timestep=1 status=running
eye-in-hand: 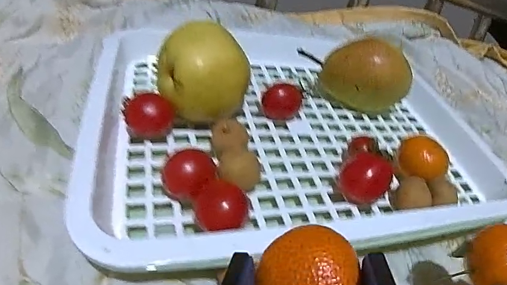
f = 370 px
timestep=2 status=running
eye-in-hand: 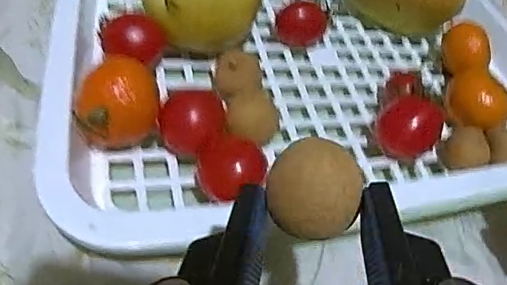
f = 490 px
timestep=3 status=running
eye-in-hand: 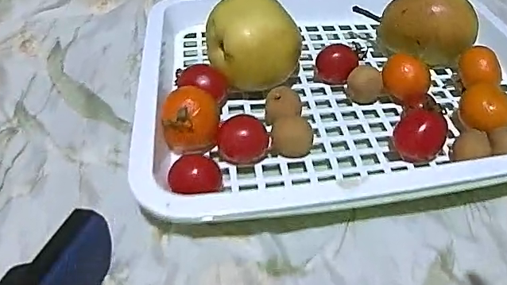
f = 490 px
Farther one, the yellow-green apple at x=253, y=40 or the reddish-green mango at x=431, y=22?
reddish-green mango
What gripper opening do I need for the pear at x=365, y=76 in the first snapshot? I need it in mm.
81
